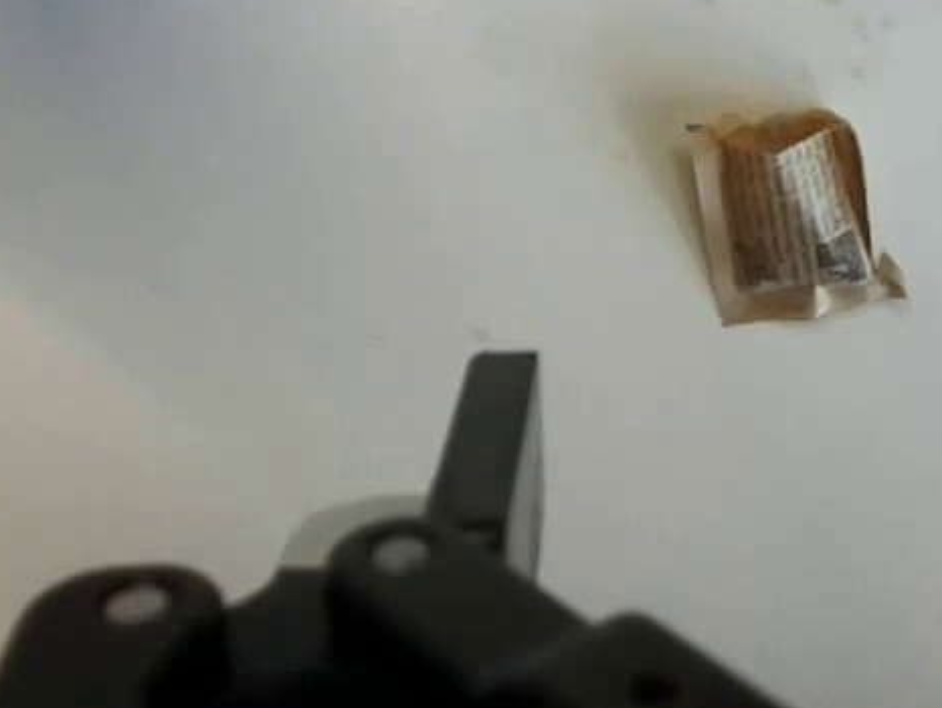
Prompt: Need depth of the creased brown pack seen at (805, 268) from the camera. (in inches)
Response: About 13 inches

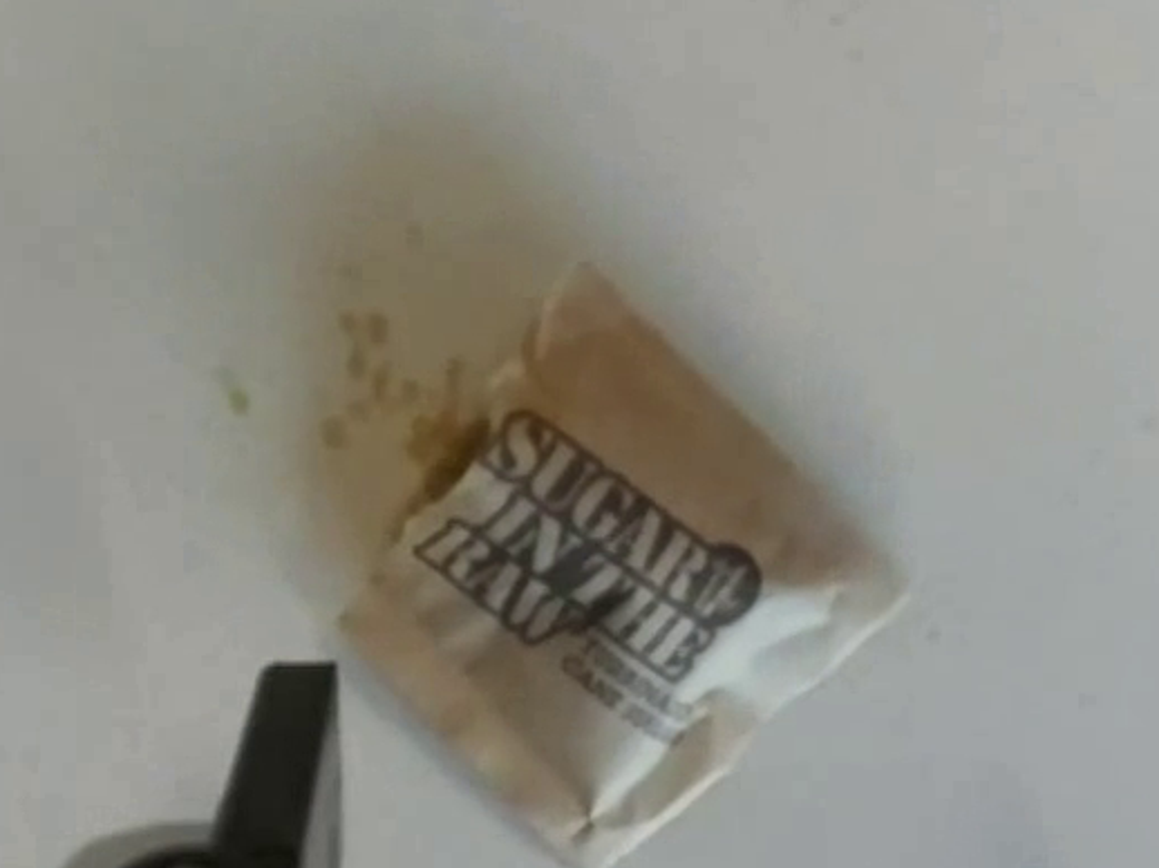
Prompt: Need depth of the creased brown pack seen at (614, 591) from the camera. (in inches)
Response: About 7 inches

